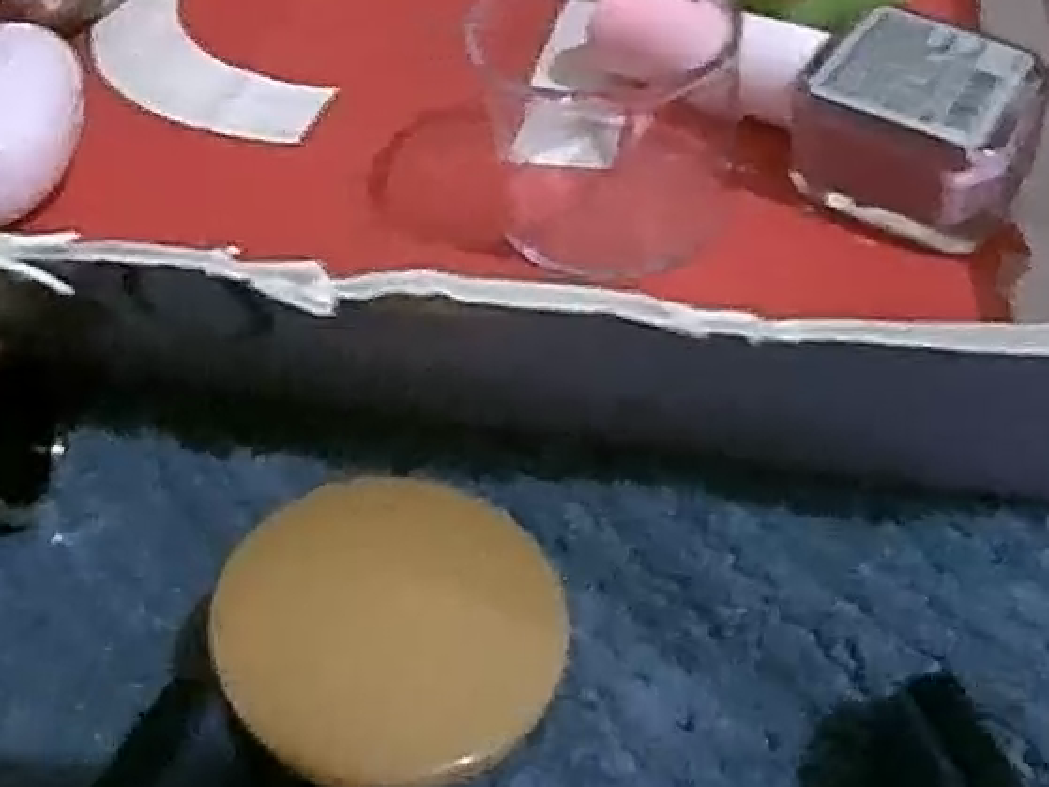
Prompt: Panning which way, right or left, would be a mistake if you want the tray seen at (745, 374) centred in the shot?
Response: Left.

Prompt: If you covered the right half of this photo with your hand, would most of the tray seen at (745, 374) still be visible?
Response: No.

